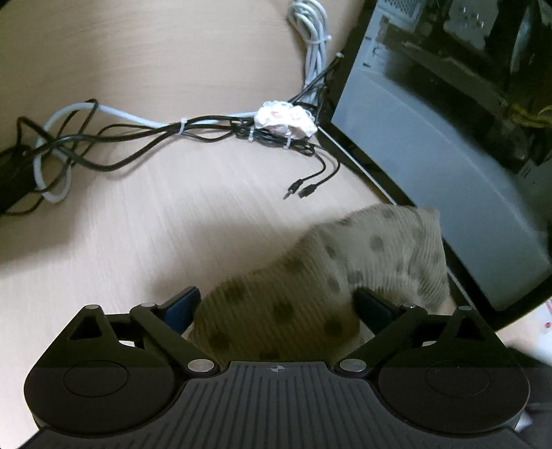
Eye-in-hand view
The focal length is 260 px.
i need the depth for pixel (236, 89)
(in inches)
It's about 12.0 in away.
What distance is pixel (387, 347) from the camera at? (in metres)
About 0.068 m from the camera.
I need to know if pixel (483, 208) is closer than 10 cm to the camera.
No.
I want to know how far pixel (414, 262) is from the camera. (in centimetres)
About 15.9 cm from the camera.
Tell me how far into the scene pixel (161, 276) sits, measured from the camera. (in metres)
About 0.181 m.
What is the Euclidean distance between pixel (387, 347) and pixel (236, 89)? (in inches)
13.3 in or so.
